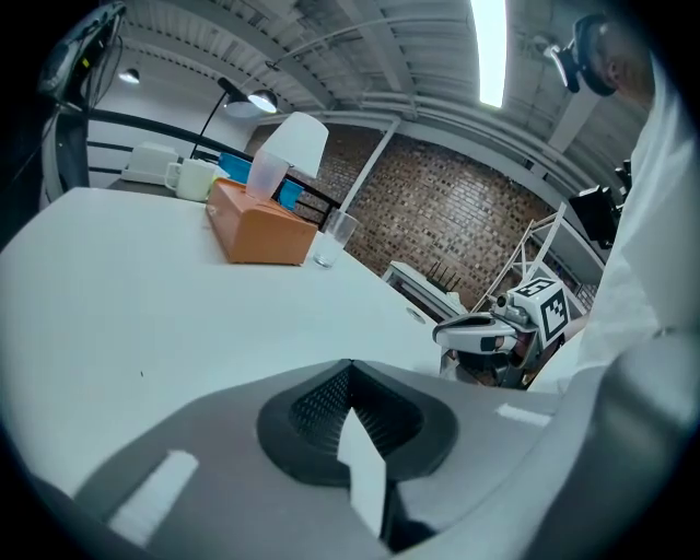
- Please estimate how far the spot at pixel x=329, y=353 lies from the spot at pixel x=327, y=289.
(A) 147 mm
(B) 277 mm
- (A)
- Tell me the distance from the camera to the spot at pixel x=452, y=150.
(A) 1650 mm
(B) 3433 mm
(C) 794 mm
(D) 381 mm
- (A)
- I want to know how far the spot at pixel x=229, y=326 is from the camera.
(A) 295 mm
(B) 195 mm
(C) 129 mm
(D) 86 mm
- (C)
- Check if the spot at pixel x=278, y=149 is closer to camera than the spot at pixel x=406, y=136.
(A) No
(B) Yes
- (B)
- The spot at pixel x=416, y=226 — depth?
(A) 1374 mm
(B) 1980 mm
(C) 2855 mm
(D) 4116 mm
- (B)
